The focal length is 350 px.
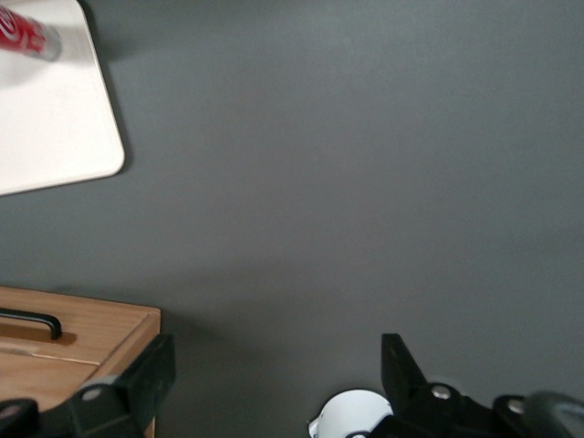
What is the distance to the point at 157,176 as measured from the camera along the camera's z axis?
0.556 metres

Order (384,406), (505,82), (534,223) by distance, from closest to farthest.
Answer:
(505,82), (534,223), (384,406)

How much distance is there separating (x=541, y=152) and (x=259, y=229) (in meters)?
0.462

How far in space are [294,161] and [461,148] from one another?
26.1 centimetres

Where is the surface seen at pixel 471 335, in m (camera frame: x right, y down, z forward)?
(0.312, 0.206, 0.621)

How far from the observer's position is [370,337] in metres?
0.622

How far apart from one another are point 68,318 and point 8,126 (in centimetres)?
31.0

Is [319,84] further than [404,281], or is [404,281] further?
[404,281]

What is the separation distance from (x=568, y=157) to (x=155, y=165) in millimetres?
650

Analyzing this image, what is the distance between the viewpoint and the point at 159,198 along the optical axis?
1.851ft

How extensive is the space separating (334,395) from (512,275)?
0.382 meters

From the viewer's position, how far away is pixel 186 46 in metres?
0.512

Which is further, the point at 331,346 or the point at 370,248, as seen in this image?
the point at 331,346

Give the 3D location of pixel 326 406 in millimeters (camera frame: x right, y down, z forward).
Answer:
(56, 349, 651)

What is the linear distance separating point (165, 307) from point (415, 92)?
0.539m

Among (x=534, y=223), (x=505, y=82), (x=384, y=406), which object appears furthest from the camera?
(x=384, y=406)

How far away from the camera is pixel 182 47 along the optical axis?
51.2cm

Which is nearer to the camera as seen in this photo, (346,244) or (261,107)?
(261,107)

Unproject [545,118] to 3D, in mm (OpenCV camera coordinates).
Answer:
(382, -156, 534)

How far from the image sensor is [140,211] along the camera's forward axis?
0.569 meters

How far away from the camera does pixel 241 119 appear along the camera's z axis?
1.755 feet

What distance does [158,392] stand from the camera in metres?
0.124

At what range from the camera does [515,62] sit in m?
0.516
